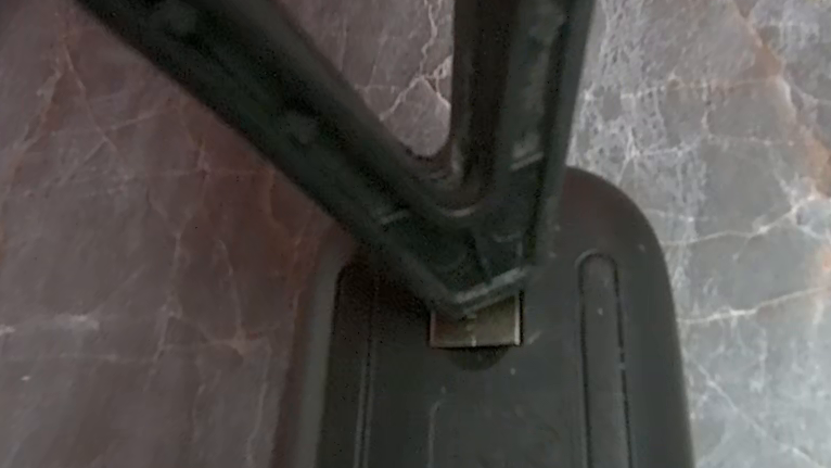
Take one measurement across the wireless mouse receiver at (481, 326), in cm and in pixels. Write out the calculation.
Real size ≈ 1.2 cm
Edge pixels: (428, 334), (522, 320)
Apparent size = √((522 − 428)² + (334 − 320)²) = 95 px
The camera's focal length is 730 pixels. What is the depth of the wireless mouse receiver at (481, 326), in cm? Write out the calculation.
Depth = focal length × real size ÷ apparent size = 730 × 1.2 ÷ 95 = 9.2 cm
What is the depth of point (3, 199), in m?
0.142
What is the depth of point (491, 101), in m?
0.077
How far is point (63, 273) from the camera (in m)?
0.134
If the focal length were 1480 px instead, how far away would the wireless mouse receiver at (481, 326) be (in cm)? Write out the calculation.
Depth = focal length × real size ÷ apparent size = 1480 × 1.2 ÷ 95 = 18.7 cm
